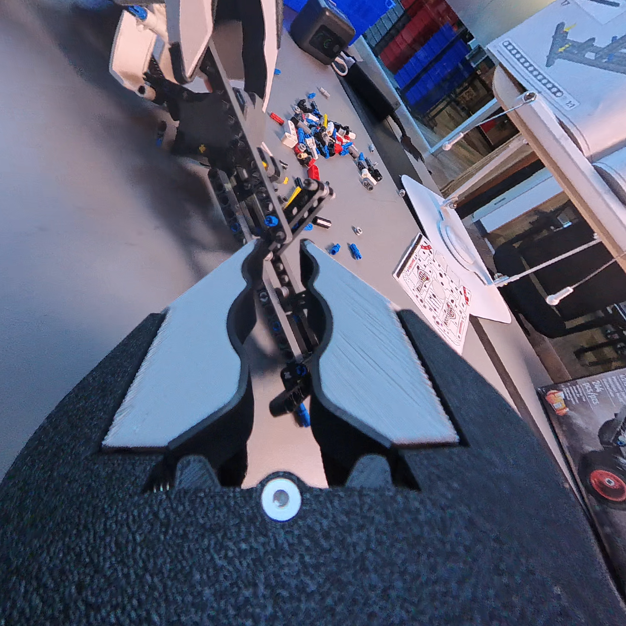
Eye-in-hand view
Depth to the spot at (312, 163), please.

~32.3 cm

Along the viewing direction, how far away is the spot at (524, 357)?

~49.4 cm

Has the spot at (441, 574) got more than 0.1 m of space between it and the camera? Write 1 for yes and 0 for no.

0

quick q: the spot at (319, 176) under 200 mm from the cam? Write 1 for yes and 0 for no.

0

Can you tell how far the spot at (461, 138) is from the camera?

~471.2 cm

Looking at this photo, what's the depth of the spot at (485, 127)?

~462.7 cm

